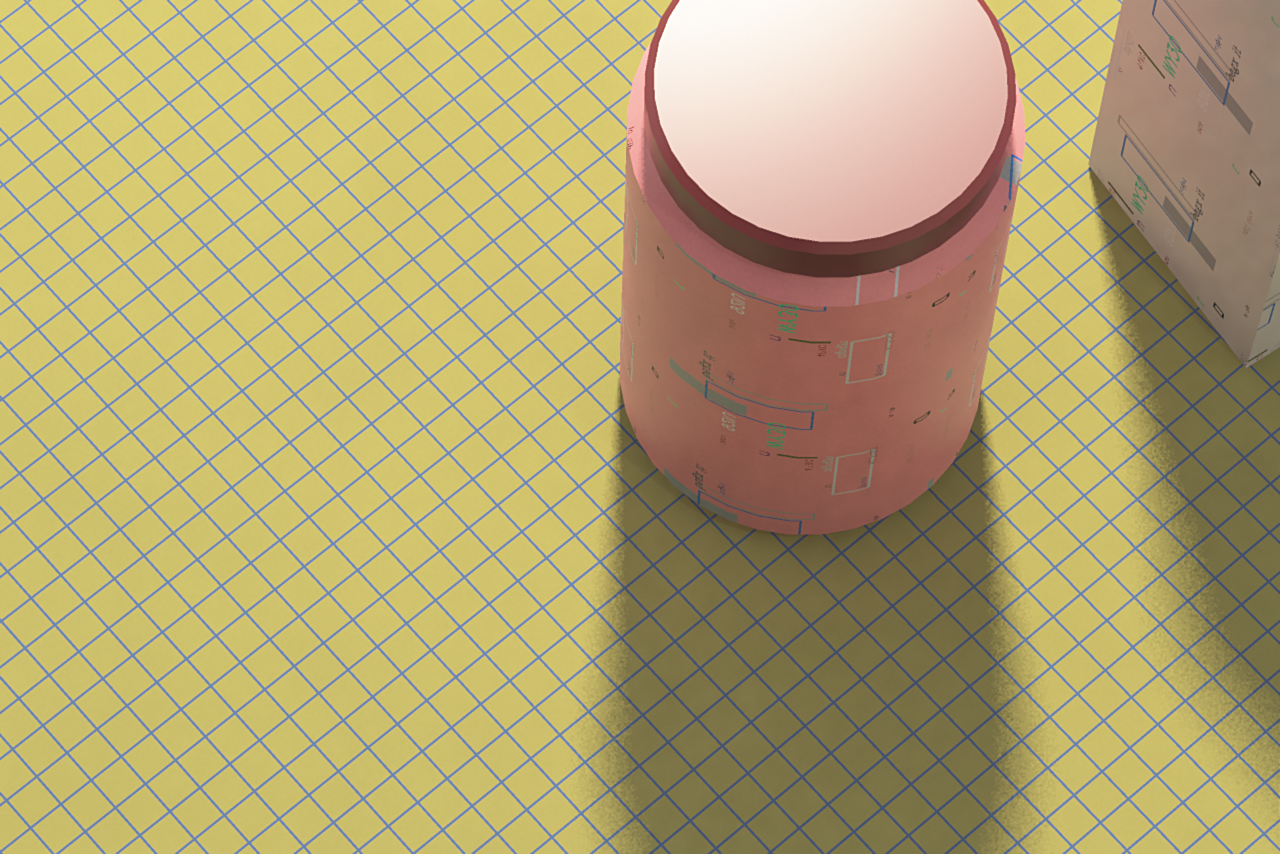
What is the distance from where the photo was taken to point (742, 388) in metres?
1.14

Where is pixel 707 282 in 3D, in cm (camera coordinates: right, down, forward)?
(1.4, -3.1, 110.5)

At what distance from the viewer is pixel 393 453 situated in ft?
4.01

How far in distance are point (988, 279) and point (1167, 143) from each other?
0.09 m

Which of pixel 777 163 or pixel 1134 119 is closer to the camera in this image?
pixel 777 163

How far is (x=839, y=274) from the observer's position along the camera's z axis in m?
1.09

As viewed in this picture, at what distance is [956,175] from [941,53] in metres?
0.03

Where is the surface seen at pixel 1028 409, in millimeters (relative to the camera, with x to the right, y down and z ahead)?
(91, -4, 1229)

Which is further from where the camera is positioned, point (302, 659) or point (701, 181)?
point (302, 659)

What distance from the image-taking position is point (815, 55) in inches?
43.22

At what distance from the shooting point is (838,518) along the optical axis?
120.2 cm

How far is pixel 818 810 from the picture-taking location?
1.19 metres

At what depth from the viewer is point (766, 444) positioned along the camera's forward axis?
1165 mm

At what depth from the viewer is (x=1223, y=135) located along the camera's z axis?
3.837ft

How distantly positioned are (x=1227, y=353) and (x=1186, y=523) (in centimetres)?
4.5

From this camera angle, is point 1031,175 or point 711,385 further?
point 1031,175

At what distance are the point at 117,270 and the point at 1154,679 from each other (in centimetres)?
26.3
